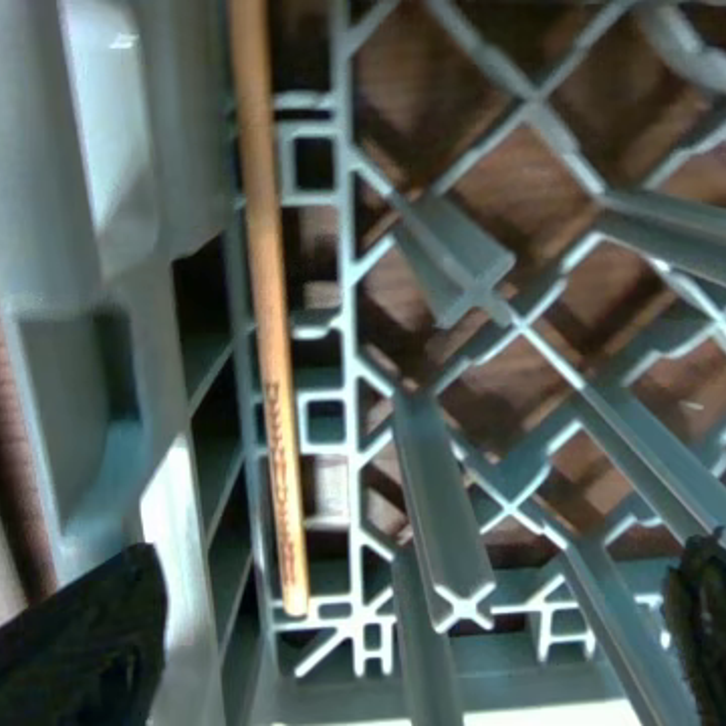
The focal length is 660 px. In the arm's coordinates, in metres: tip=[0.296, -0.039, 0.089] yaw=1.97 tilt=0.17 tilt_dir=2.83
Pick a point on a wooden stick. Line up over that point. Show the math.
Wooden stick: at (257, 180)
Spot straight below the gripper: (371, 390)
Error right in the picture ≈ -0.026 m
Error up in the picture ≈ 0.055 m
Picture right, in the arm's axes = (cos(yaw), sin(yaw)) = (cos(1.97), sin(1.97)) = (-0.389, 0.921)
Picture up, in the arm's axes = (-sin(yaw), cos(yaw)) = (-0.921, -0.389)
Move = error right × picture right + error up × picture up = -0.026 × (-0.389, 0.921) + 0.055 × (-0.921, -0.389) = (-0.041, -0.045) m
Goal = tip + move = (0.296, -0.039) + (-0.041, -0.045) = (0.255, -0.084) m
Distance to move = √((-0.041)² + (-0.045)²) = 0.061 m
Already lined up (within 0.02 m)? 0.061 ≥ 0.02, so no
